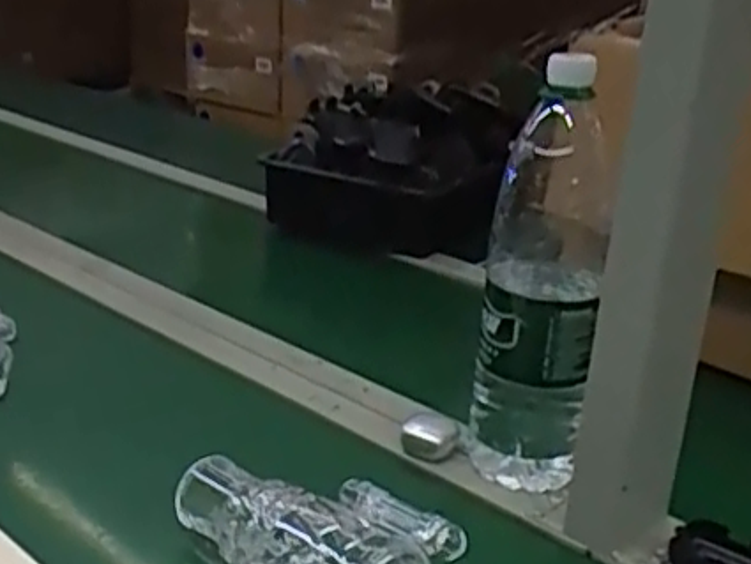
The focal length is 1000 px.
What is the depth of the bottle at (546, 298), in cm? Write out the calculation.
Edge pixels: (576, 54), (510, 490)
Real size ≈ 32.2 cm
Size in pixels = √((576 − 510)² + (490 − 54)²) = 441 px
Distance = focal length × real size / size in pixels = 1000 × 32.2 / 441 = 73.0 cm
